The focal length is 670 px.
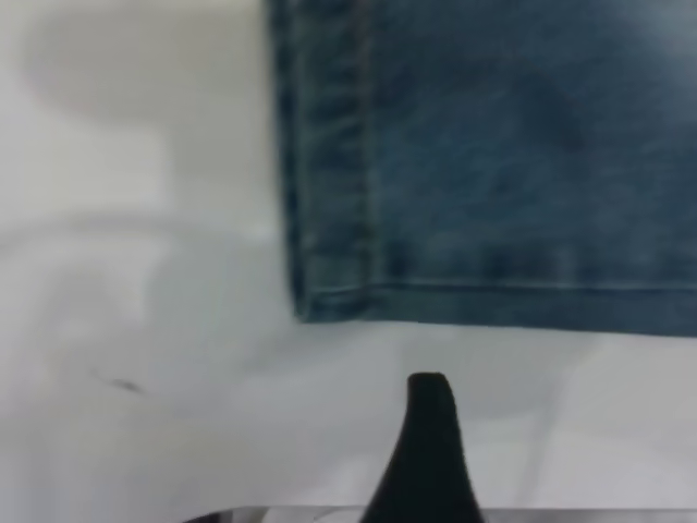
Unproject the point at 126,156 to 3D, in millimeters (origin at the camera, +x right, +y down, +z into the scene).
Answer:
(-84, -41, 245)

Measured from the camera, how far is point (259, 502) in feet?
0.89

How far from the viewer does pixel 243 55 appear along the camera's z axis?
242 millimetres

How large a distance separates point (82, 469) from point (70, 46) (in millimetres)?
159

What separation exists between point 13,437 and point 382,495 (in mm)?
223

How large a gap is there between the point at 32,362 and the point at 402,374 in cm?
14.1

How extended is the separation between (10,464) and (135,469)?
47 millimetres

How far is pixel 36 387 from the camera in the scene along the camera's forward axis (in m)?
0.26

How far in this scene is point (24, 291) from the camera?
0.822ft

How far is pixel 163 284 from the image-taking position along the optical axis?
253mm

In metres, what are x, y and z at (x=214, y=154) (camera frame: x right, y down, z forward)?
(-0.053, -0.043, 0.247)

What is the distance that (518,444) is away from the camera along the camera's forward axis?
26.6 cm

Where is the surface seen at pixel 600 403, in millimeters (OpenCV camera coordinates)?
(96, 53, 264)

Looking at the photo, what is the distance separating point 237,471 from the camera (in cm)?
26.7

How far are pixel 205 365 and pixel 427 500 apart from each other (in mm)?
186

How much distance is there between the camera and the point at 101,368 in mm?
257

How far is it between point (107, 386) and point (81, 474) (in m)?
0.04

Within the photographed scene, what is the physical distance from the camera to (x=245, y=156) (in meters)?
0.25
